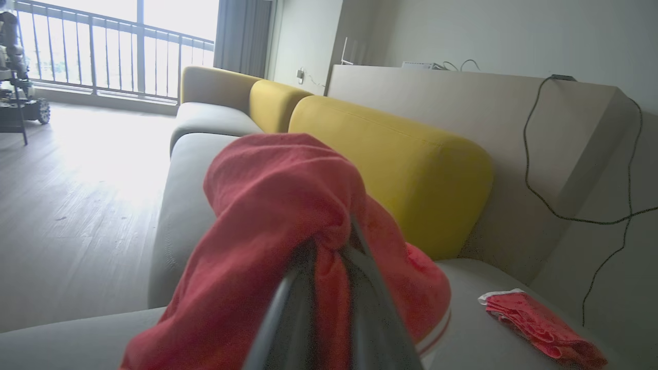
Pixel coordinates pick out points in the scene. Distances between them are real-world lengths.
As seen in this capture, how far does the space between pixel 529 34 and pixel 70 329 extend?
1459 mm

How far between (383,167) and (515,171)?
38.4 cm

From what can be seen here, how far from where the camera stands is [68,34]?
241.7 cm

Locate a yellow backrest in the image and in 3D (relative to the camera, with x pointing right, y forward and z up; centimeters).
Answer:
(401, 159), at (22.0, 74.1, 5.6)

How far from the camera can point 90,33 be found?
98.54 inches

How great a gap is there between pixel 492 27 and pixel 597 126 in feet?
2.252

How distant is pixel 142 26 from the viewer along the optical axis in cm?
269.2

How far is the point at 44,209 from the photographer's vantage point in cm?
104.0

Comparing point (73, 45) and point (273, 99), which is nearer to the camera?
point (273, 99)

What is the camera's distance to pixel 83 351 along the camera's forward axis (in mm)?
287

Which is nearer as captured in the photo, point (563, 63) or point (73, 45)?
point (563, 63)

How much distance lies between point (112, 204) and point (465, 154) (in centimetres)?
152.6

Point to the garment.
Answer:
(267, 205)

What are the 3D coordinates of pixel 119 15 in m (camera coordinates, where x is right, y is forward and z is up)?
(-2.220, 2.557, 1.739)

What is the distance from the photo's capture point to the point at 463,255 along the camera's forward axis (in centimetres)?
84.9

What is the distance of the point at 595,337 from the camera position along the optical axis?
514 millimetres

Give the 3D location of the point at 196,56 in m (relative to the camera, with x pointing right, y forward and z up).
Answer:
(-1.607, 3.050, 1.499)

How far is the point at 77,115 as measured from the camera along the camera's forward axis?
87.62 inches

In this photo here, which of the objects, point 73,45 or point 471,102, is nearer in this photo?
point 471,102

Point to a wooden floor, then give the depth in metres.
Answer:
(62,205), 1.093 metres
